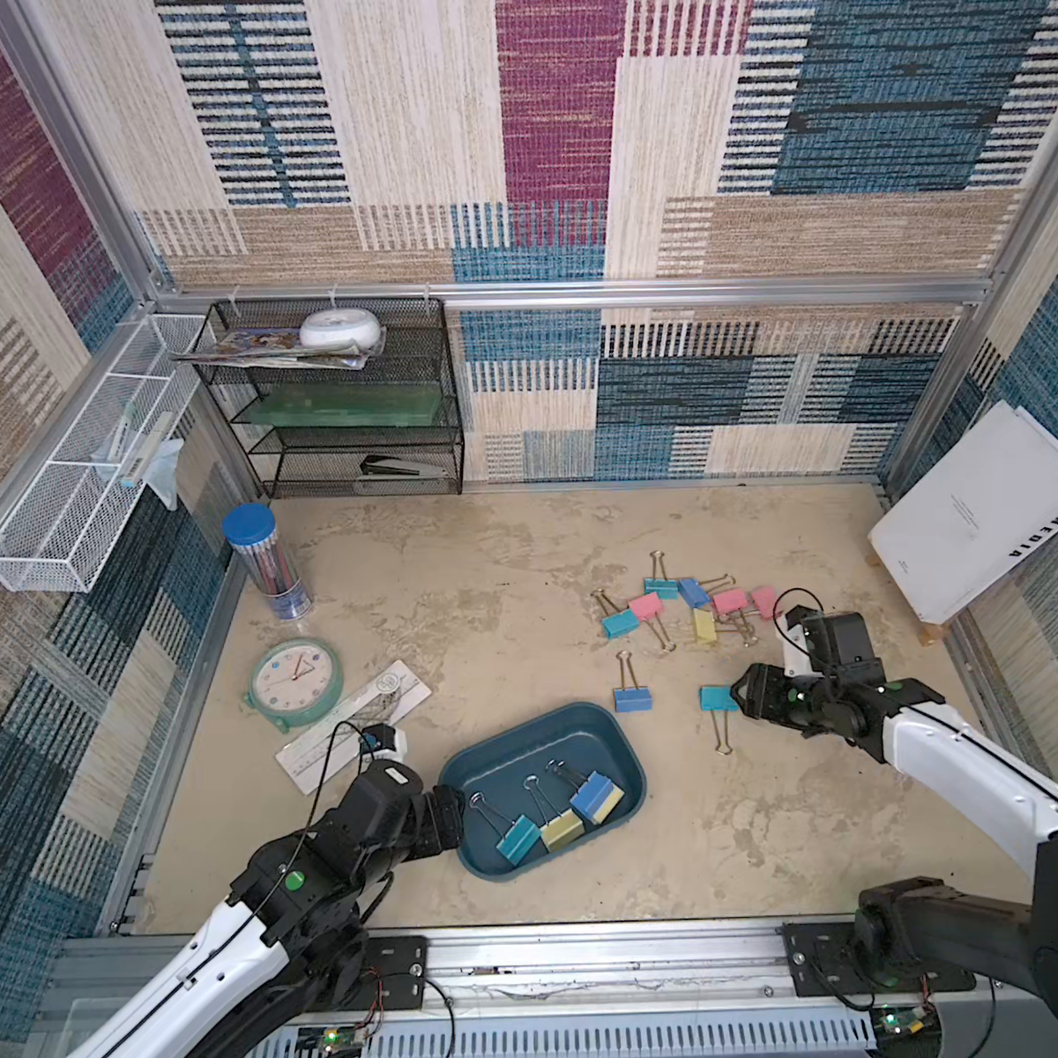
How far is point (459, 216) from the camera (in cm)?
88.4
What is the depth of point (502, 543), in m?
1.148
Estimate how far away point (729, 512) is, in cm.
119.1
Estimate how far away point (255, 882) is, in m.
0.556
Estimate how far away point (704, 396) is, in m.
1.131
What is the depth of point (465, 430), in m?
1.166
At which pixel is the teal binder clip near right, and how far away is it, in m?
(525, 830), 0.827 m
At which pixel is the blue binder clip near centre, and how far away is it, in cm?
(598, 799), 82.8 cm
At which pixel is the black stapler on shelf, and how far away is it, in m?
(373, 464), 1.123 m
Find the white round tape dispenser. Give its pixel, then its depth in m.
(332, 327), 0.912 m
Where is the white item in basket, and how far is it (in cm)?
(160, 473), 79.1 cm
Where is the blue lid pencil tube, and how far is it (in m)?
(251, 530), 0.914 m
